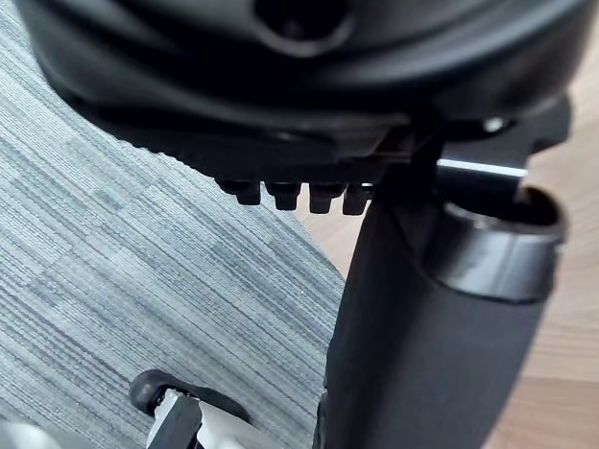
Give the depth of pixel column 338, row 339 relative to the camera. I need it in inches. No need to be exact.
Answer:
Around 3 in
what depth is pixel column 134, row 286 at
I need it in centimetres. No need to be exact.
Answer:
Around 48 cm
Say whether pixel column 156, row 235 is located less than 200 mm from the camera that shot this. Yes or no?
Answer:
No
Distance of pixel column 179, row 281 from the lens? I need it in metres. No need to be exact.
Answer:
Around 0.50 m
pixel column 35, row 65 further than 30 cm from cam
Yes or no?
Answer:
Yes
